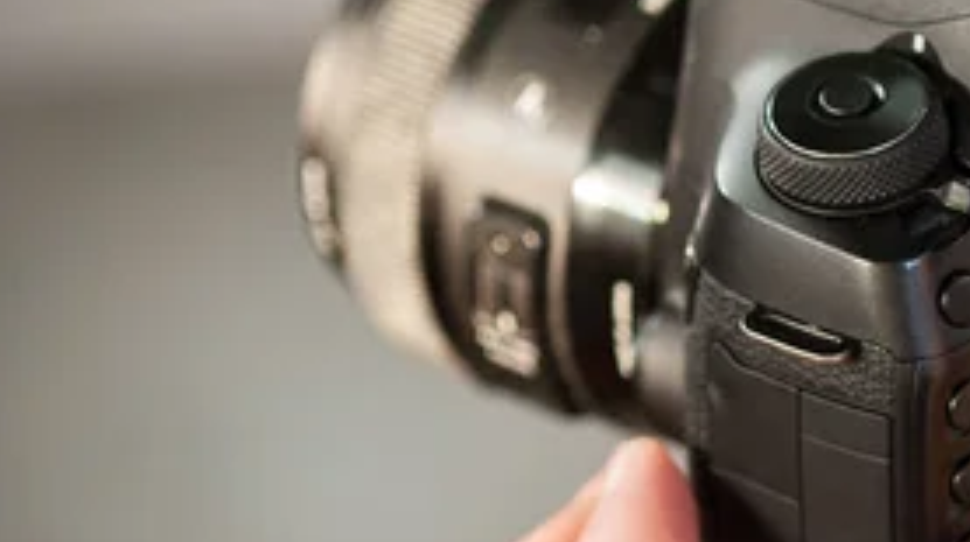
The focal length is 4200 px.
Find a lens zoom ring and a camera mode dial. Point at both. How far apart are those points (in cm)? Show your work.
Lens zoom ring: at (418, 89), depth ≈ 65.0 cm
Camera mode dial: at (852, 134), depth ≈ 56.7 cm
Gap in the image plane ≈ 7.1 cm
Depth gap = 65.0 − 56.7 = 8.3 cm
Total distance = √(gap in the image plane² + depth gap²) = √(7.1² + 8.3²) = 10.9 cm
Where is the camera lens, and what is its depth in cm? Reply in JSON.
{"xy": [509, 124], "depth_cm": 63.9}
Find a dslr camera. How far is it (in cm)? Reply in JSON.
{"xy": [929, 208], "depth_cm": 56.9}
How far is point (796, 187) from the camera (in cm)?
56.4
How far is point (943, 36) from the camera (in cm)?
58.2
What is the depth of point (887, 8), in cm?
58.6
